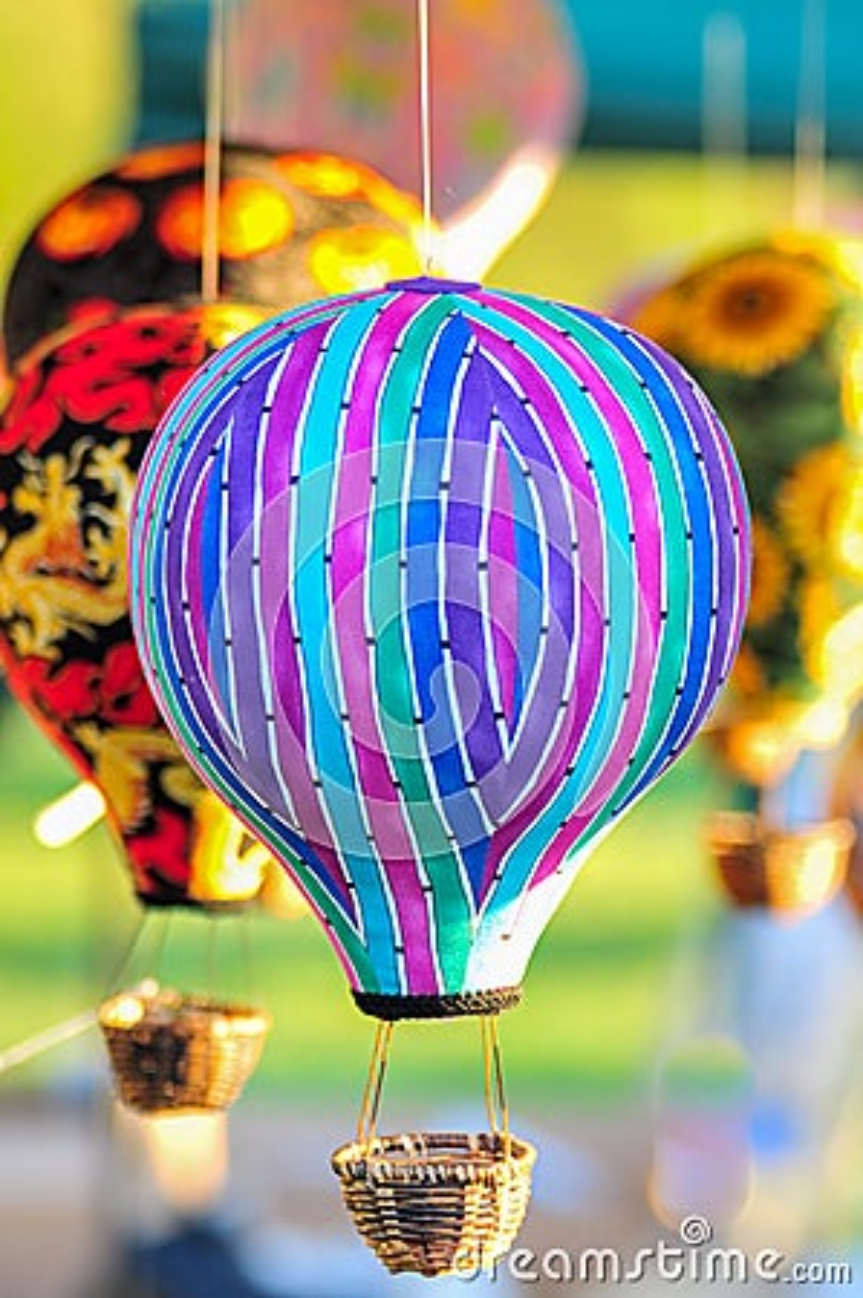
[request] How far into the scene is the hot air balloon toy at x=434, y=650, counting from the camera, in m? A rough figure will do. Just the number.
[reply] 1.40
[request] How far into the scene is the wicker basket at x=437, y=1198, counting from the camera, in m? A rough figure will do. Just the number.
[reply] 1.47
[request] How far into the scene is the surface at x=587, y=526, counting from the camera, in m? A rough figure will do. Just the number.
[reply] 1.40
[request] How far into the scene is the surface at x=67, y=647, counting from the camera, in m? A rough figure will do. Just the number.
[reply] 1.62
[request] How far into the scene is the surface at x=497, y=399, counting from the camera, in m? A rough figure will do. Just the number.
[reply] 1.41
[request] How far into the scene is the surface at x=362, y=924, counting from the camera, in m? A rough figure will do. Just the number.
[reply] 1.48
